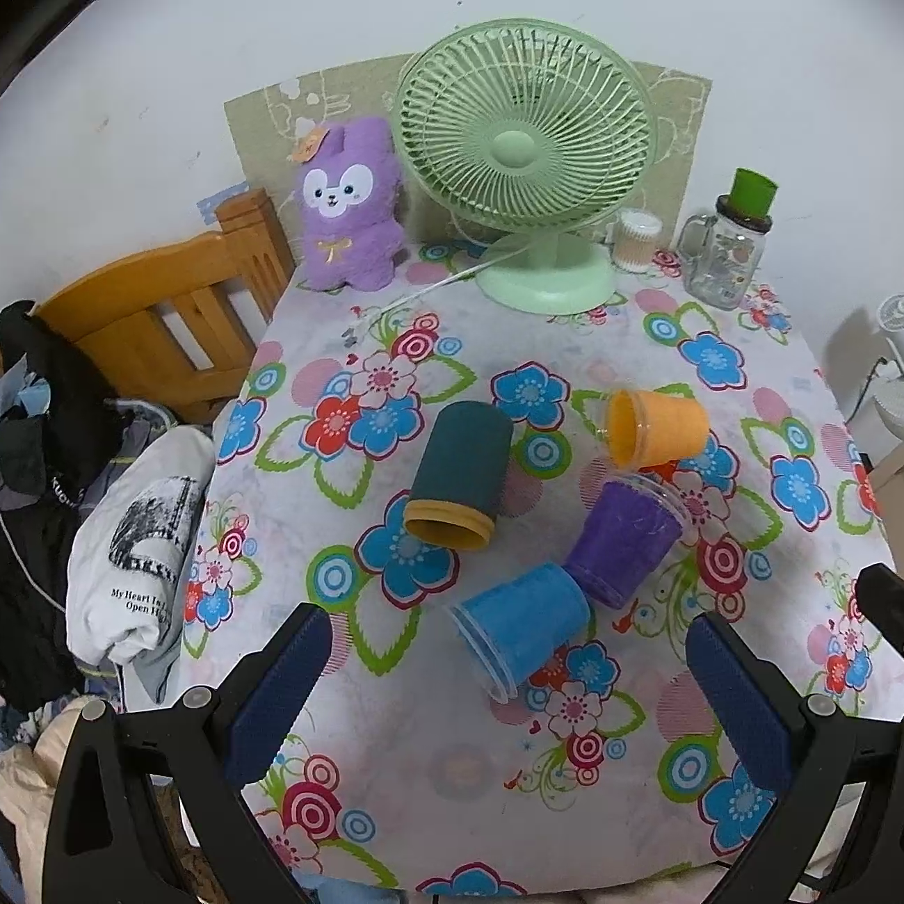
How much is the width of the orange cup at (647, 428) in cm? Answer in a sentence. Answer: It's about 5.9cm across.
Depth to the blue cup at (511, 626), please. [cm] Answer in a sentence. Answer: It's about 24.5cm away.
